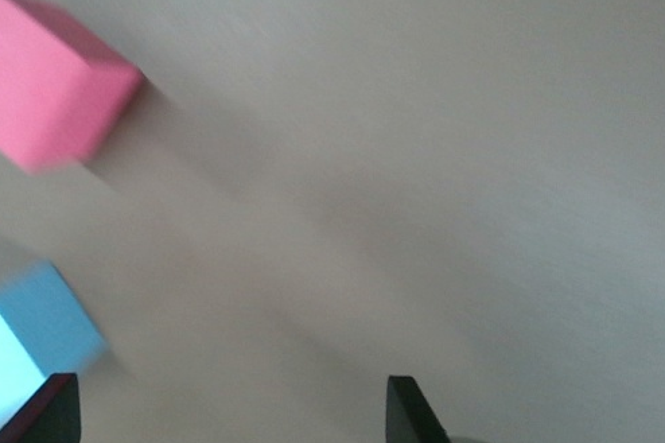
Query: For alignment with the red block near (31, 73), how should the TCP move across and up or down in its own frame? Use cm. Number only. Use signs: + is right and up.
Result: (-9.5, 11.6)
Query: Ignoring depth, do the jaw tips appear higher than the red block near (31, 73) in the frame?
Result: no
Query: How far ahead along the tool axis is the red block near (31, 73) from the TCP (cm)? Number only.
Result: 8.1
